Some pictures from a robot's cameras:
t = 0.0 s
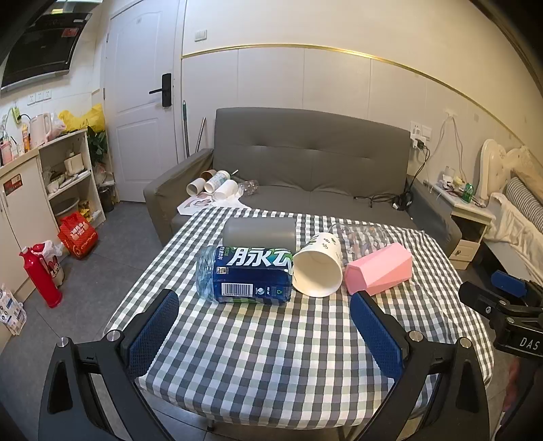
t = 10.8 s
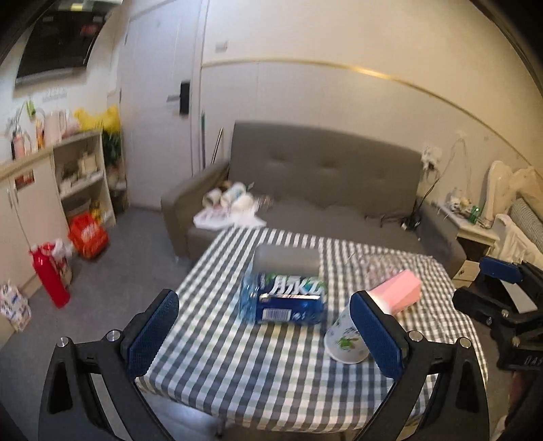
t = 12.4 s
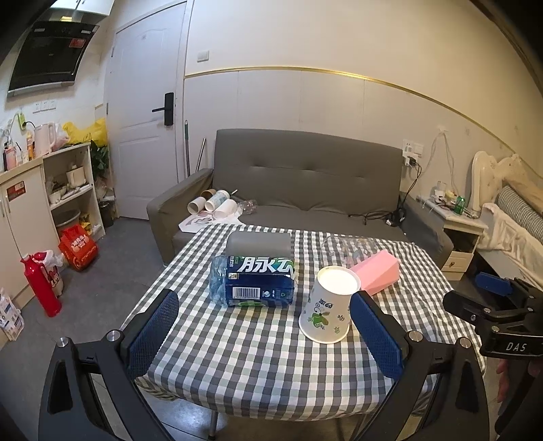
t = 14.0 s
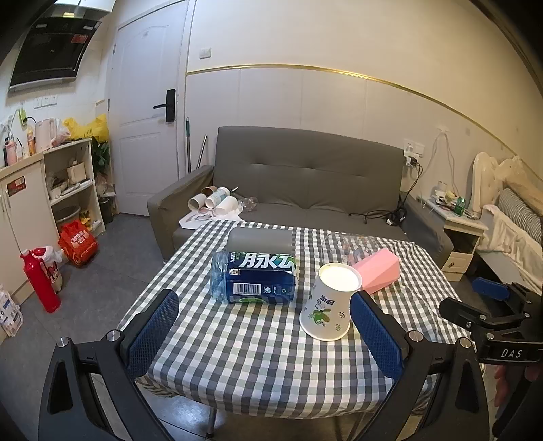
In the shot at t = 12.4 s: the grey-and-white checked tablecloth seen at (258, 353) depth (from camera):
22 centimetres
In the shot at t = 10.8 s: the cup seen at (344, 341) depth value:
21 centimetres
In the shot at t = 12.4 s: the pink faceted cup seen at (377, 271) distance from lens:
28 centimetres
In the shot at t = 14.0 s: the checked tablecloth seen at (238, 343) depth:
23 centimetres
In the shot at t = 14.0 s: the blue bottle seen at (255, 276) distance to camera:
26 centimetres
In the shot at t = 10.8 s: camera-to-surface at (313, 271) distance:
30 centimetres
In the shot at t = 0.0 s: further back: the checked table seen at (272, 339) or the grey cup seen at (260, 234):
The grey cup
